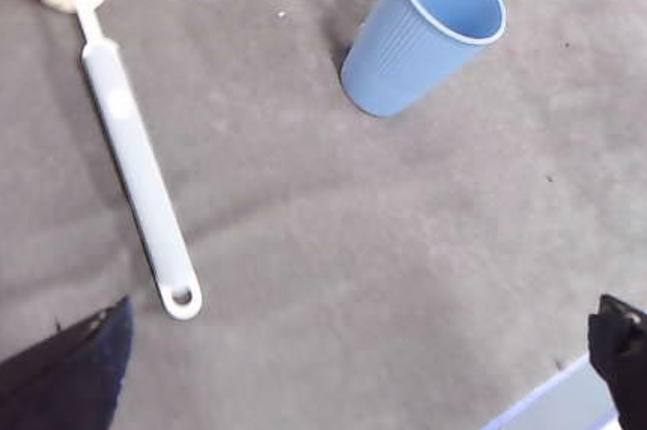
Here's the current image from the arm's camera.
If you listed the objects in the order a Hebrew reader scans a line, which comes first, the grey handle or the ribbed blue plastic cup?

the ribbed blue plastic cup

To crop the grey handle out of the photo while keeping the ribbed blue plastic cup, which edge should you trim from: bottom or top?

bottom

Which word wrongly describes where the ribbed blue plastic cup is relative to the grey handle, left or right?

left

